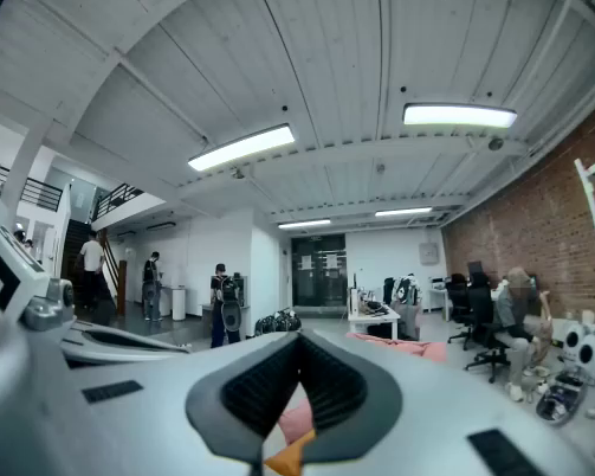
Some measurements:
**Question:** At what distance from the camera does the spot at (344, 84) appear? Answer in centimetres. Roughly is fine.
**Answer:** It's about 131 cm away.

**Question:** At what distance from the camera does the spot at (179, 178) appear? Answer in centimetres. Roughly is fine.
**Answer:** It's about 265 cm away.

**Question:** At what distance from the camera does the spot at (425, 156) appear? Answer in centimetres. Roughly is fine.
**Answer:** It's about 220 cm away.

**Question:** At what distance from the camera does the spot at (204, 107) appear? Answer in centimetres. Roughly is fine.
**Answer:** It's about 146 cm away.

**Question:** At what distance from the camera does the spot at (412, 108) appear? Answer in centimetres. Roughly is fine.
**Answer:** It's about 111 cm away.

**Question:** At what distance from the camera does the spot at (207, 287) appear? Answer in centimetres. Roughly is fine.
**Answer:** It's about 367 cm away.

